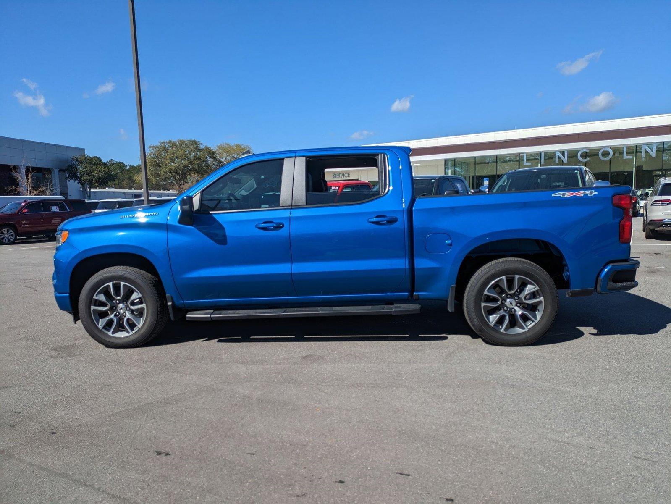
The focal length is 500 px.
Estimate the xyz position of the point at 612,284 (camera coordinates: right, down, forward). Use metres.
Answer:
(2.72, 0.32, 4.92)

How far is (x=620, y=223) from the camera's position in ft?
15.9

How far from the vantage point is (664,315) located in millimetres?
5984

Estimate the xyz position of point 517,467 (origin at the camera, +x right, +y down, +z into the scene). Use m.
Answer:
(1.03, 1.22, 2.85)

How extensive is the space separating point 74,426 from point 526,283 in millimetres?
4109

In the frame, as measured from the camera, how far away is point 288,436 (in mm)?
3283

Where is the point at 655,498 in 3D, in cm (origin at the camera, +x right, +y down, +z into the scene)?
(162, 125, 254)

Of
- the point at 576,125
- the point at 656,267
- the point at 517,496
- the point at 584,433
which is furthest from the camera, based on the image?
the point at 576,125

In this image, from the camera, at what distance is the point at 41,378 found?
4504 mm

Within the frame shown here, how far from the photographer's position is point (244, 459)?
3014 millimetres

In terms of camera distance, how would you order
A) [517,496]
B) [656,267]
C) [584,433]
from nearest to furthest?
[517,496] → [584,433] → [656,267]

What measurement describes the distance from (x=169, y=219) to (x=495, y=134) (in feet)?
106

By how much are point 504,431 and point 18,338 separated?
5.45 meters

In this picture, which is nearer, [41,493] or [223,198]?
[41,493]

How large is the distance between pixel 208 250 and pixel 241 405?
1816 mm

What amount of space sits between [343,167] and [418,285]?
160 cm

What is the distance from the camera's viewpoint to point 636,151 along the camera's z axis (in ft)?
99.2

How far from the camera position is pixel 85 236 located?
5215 mm

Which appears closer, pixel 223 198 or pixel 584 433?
pixel 584 433

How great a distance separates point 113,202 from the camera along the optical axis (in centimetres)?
2422

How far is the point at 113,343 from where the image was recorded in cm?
525

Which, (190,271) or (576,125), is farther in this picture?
(576,125)

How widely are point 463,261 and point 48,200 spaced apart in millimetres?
22518
